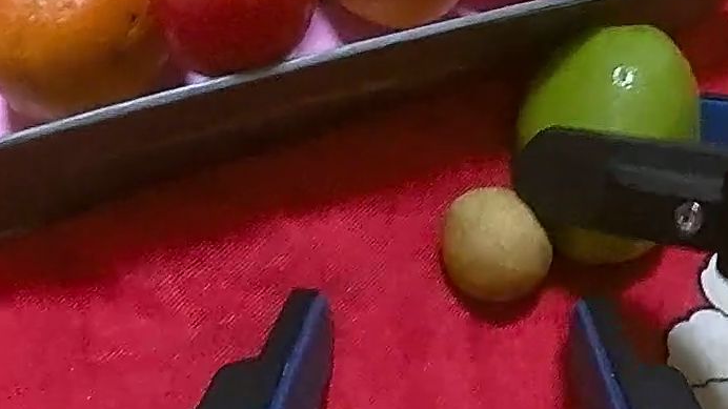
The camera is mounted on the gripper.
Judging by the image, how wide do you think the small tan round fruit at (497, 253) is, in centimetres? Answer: 2.2 centimetres
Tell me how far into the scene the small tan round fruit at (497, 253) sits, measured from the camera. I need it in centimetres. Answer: 12.6 centimetres
